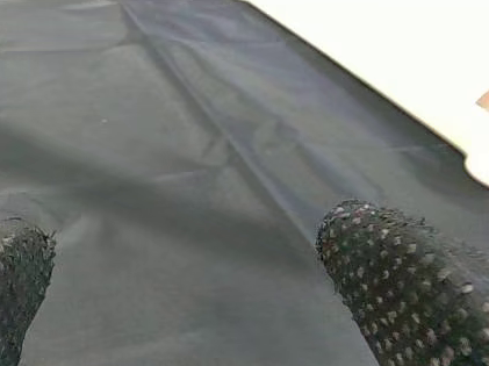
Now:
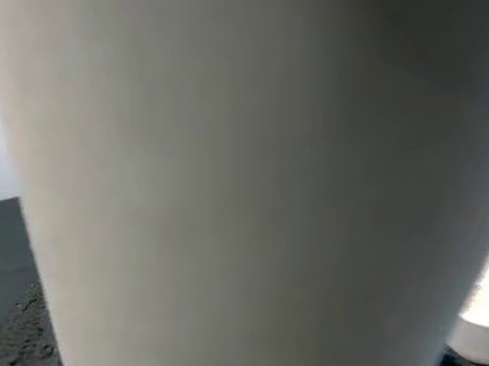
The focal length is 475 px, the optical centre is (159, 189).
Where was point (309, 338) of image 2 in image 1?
out of view
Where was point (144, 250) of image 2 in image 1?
out of view
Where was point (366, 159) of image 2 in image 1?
out of view
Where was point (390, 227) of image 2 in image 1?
out of view
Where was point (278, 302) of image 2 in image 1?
out of view
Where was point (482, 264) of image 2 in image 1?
out of view
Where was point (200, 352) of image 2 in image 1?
out of view
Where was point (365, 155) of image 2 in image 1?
out of view
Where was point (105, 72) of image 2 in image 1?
out of view
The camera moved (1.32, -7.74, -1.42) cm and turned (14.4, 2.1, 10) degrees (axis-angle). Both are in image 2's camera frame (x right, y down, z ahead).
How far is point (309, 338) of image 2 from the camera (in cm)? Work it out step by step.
Match in image 1: out of view, so can't triangulate
Depth ≈ 5.8 cm
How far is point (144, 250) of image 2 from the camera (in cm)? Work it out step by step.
Match in image 1: out of view, so can't triangulate
Depth ≈ 5.5 cm
